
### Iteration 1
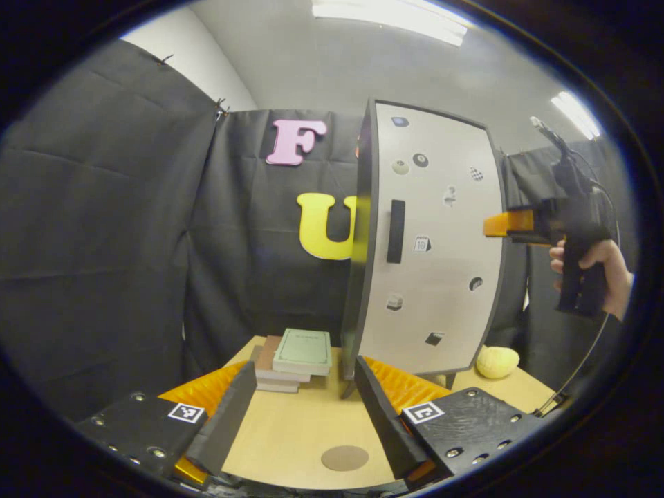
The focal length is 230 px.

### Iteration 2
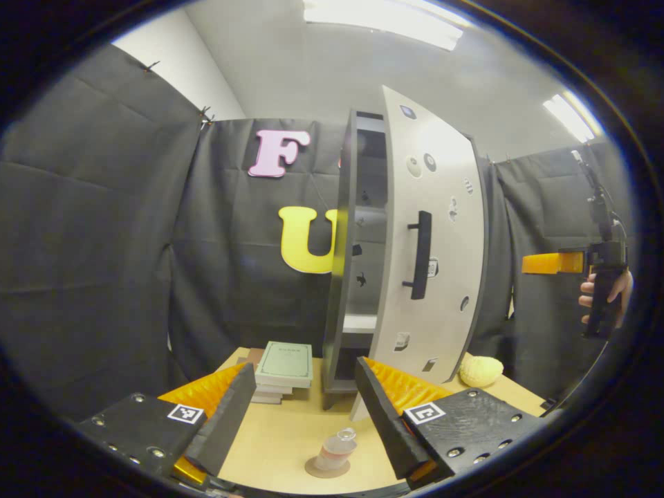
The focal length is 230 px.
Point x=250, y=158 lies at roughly 41.2 inches from the camera.
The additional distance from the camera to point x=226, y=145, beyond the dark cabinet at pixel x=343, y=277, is 20.7 inches.
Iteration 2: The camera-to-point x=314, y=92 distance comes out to 83.3 inches.
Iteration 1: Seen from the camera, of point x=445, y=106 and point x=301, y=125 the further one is point x=445, y=106.
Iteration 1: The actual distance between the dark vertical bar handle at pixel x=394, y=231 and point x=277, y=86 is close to 117.7 inches.
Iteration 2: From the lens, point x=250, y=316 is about 36.9 inches away.
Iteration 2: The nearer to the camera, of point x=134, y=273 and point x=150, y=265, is point x=134, y=273.
